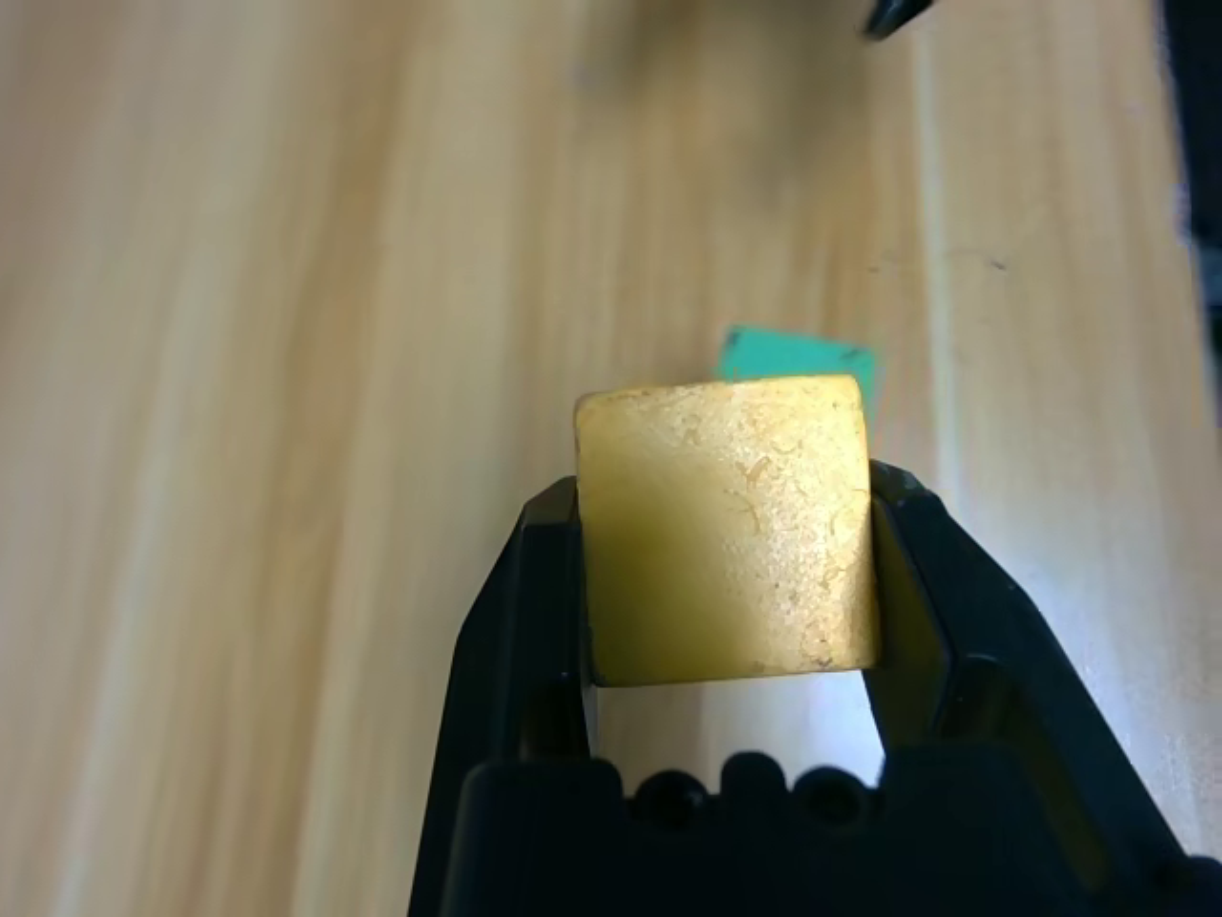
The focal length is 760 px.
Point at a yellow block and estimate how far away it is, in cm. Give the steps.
Position in the image: (722, 491)
Edges: (716, 382), (738, 677)
Span in the image = √((738 - 716)² + (677 - 382)²) = 296 px
Actual span ≈ 4.2 cm
Distance = focal length × actual span / span in the image = 760 × 4.2 / 296 = 10.8 cm
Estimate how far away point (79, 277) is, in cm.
32.6
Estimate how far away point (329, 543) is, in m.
0.280
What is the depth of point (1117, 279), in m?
0.270
